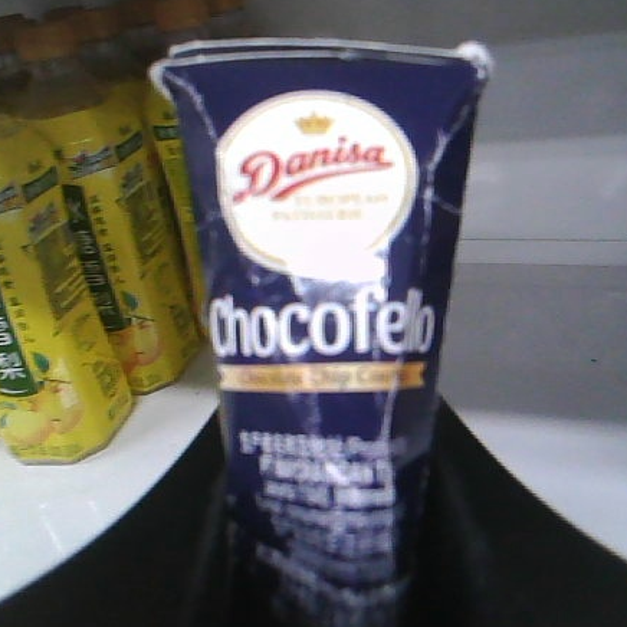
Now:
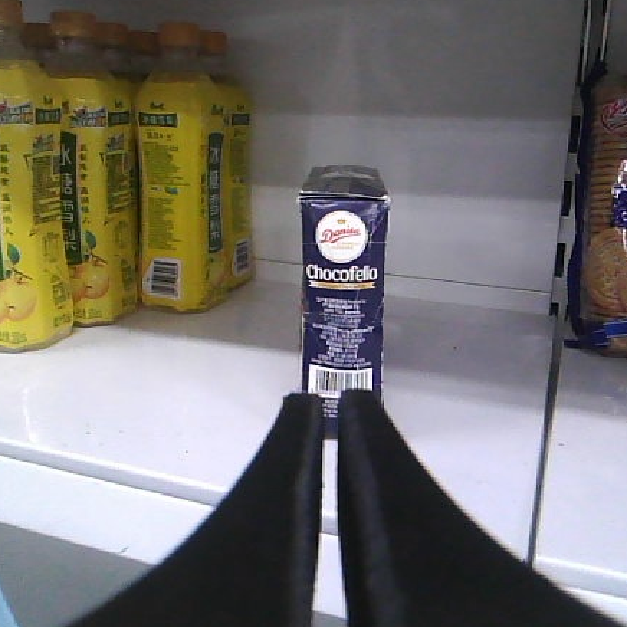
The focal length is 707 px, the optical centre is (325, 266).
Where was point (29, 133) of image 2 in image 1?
[21, 219]
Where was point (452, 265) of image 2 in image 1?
[563, 221]
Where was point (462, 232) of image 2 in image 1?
[573, 181]
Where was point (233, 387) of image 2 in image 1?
hidden
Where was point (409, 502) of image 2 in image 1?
on the gripper
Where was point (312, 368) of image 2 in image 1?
hidden
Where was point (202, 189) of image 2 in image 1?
hidden
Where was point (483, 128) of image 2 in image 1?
[591, 48]
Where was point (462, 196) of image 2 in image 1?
[569, 137]
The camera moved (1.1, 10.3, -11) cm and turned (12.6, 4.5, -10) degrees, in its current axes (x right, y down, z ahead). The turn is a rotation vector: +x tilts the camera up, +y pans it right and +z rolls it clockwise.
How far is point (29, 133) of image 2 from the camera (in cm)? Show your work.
Match in image 1: (21, 219)
Lens distortion: small
Corrected for the turn = (21, 219) rotated by (-12.6, -4.5, 10) degrees = (-48, 316)
Parallax in y = 316 − 133 = 183 px
Pixels from centre = 316 − 266 = 50 px
Depth = (focal length × move down − pixels from centre × move ahead) / parallax = (707 × 10.3 − 50 × (-11)) / 183 = (7282.1 − (-550)) / 183 = 7832.1 / 183 = 42.8 cm
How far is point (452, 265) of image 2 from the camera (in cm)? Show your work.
Match in image 1: (563, 221)
Lens distortion: small
Corrected for the turn = (563, 221) rotated by (-12.6, -4.5, 10) degrees = (497, 413)
Parallax in y = 413 − 265 = 148 px
Pixels from centre = 413 − 266 = 147 px
Depth = (focal length × move down − pixels from centre × move ahead) / parallax = (707 × 10.3 − 147 × (-11)) / 148 = (7282.1 − (-1617)) / 148 = 8899.1 / 148 = 60.1 cm
